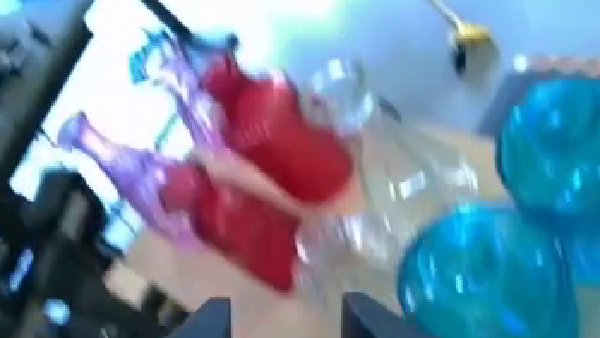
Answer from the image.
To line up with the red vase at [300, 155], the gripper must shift right.
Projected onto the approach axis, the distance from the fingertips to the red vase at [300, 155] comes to 0.260 m.
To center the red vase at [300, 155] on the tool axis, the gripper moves 0.033 m to the right and 0.030 m down.
